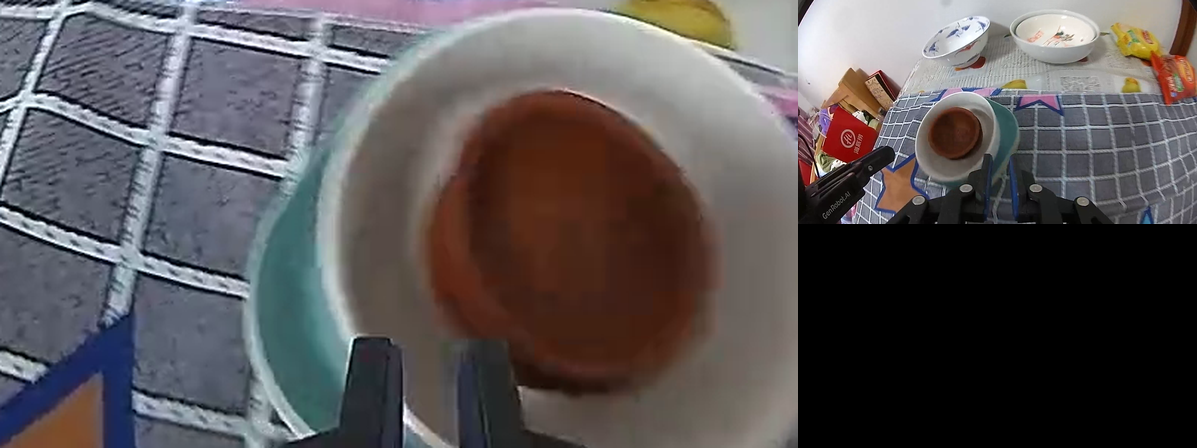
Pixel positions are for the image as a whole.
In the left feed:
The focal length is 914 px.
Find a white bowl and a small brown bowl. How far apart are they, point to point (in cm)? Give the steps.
White bowl: pixel (394, 166), depth ≈ 20.2 cm
Small brown bowl: pixel (569, 241), depth ≈ 20.6 cm
Gap in the image plane ≈ 4.3 cm
Depth gap = 20.6 - 20.2 = 0.4 cm
Straight-line distance = sqrt(gap in the image plane^2 + depth gap^2) = sqrt(4.3^2 + 0.4^2) = 4.3 cm
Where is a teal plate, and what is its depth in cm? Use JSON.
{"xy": [295, 318], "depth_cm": 21.5}
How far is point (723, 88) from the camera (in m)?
0.223
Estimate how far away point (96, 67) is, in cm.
26.4
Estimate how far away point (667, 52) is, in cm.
22.6
